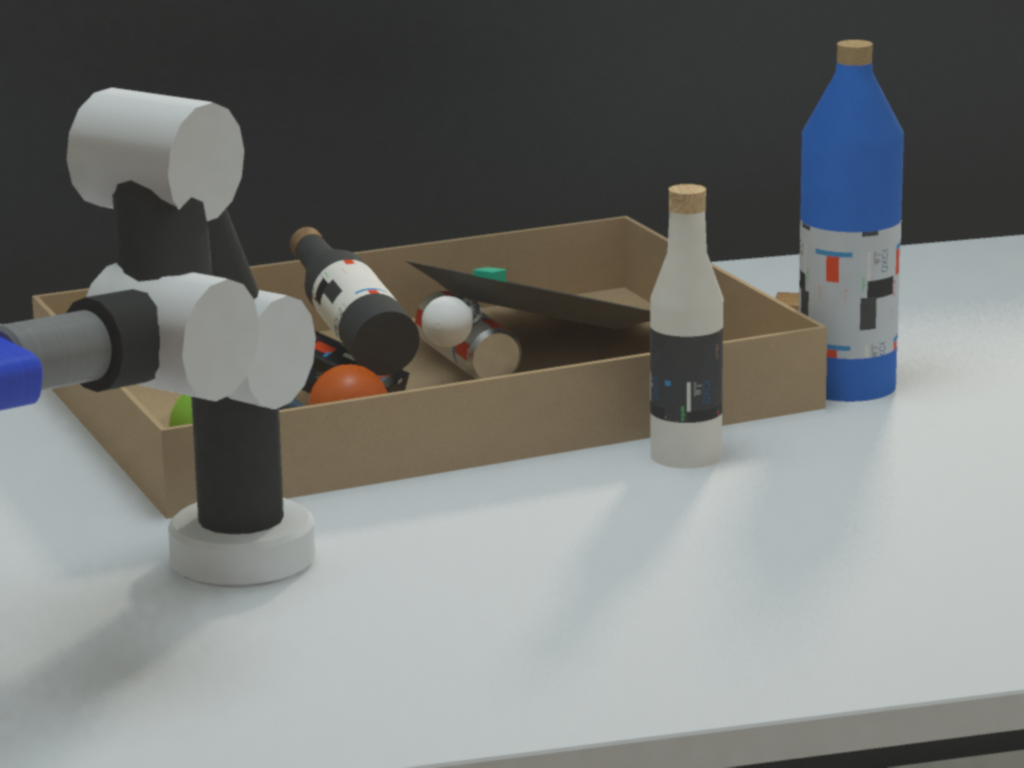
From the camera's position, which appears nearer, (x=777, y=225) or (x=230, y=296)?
(x=230, y=296)

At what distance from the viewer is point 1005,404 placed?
98.53 inches

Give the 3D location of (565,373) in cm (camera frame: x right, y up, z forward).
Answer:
(4.5, 0.9, 238.4)

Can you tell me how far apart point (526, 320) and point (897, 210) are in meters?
0.424

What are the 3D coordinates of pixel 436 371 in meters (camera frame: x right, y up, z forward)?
(-0.069, 0.011, 2.603)

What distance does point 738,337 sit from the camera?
2625mm

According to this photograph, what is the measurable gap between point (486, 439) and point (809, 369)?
306 millimetres

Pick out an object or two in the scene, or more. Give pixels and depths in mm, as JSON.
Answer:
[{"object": "bulb", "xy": [450, 320], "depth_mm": 2492}]

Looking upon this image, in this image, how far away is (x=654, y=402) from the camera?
2.364 m

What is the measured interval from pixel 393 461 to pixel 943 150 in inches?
41.51

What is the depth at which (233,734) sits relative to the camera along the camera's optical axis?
190.4cm

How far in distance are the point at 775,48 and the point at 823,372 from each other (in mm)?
688

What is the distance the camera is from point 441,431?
235.2 centimetres

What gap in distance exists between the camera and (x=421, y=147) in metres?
3.016

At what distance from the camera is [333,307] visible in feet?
8.086

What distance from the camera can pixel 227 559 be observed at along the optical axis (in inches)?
83.86

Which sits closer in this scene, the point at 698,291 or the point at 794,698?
the point at 794,698

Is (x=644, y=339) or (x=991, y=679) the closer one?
(x=991, y=679)
